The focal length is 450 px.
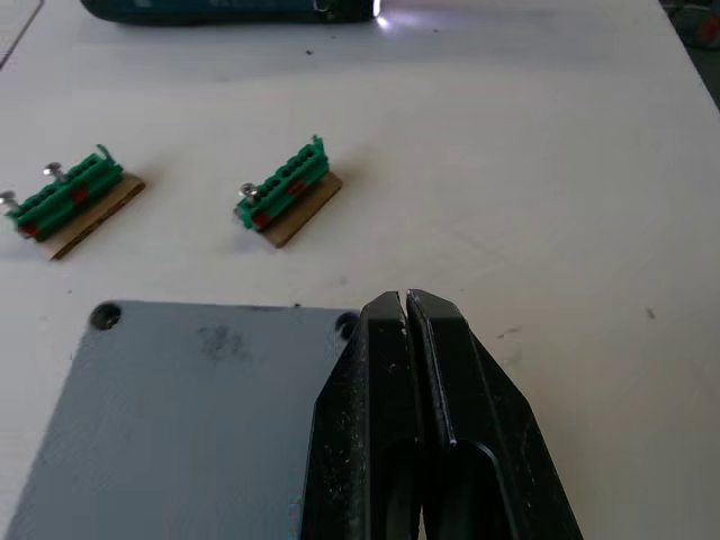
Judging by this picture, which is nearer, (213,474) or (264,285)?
(213,474)

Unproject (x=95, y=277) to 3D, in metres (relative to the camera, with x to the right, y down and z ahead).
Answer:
(-0.111, 0.003, 0.183)

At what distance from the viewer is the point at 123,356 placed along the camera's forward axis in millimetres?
107

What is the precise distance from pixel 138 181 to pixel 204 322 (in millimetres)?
127

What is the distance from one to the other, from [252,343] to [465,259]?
4.13 inches

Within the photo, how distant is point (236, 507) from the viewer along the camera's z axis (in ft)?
0.29

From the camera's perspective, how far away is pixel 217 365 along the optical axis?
0.343 feet

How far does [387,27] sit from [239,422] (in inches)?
9.68

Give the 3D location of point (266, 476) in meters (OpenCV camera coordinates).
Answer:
(-0.019, 0.042, 0.090)

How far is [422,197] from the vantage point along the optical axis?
7.85 inches

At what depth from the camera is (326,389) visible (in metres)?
0.07

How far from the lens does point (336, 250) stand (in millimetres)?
187

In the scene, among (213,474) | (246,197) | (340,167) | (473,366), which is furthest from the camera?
(340,167)

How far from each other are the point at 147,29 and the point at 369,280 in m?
0.22

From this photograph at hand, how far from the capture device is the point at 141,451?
0.320ft

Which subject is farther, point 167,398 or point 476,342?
point 167,398

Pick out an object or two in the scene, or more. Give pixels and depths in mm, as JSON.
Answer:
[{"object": "lid", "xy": [191, 416], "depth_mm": 100}]

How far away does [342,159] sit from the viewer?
0.698ft
